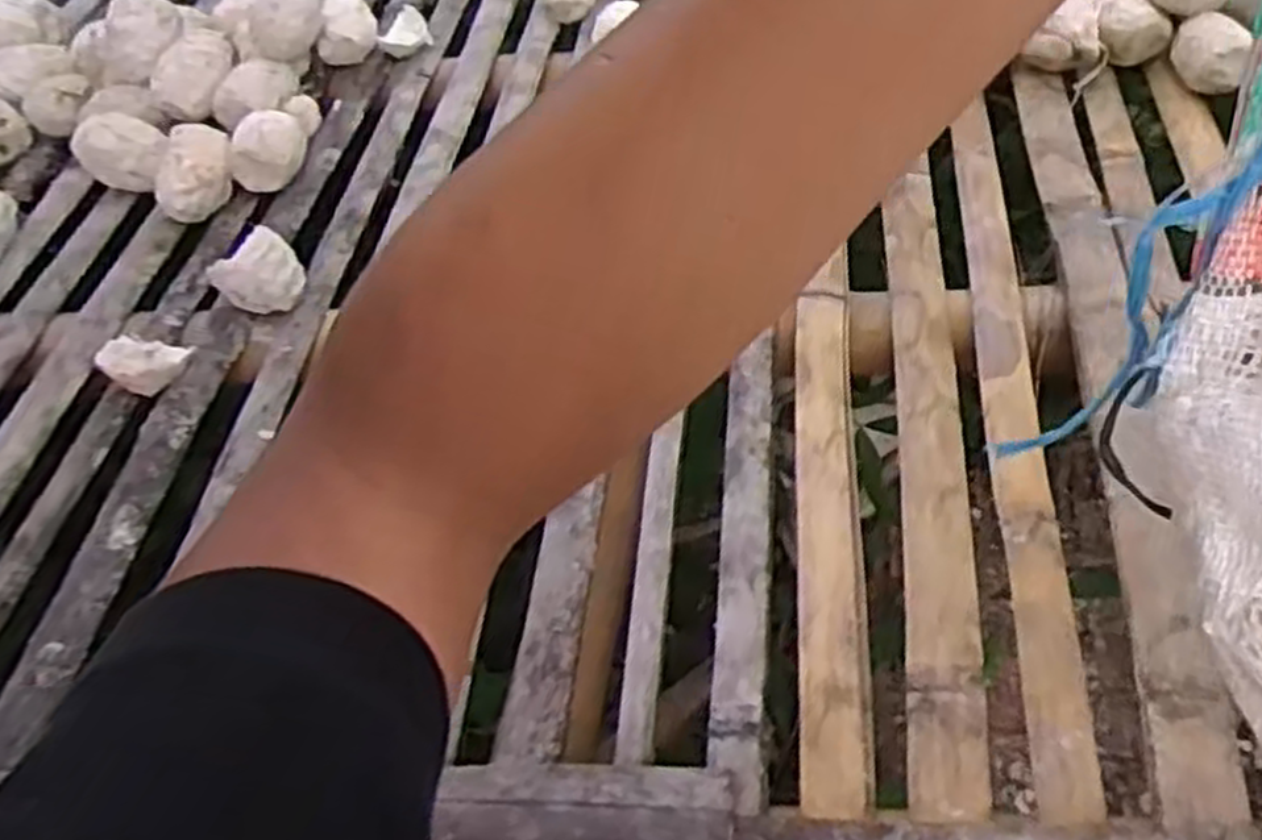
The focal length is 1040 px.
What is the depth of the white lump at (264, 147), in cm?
97.3
